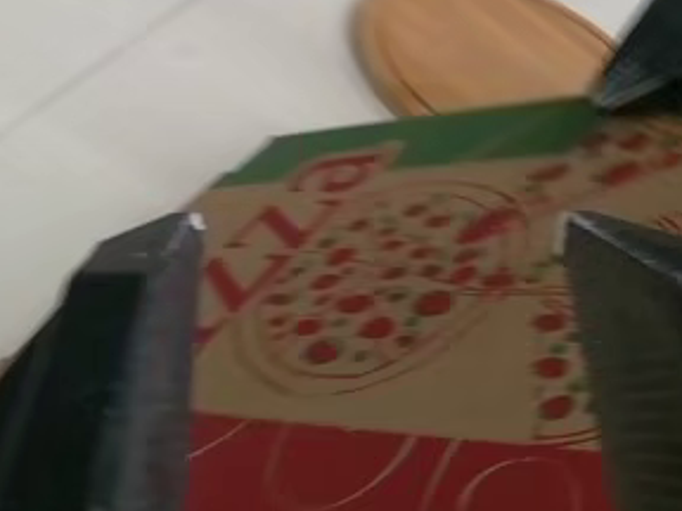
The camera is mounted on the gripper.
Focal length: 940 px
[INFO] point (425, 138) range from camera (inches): 12.2
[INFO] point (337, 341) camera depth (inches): 9.6
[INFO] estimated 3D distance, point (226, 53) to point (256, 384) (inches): 10.9
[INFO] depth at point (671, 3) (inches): 9.7
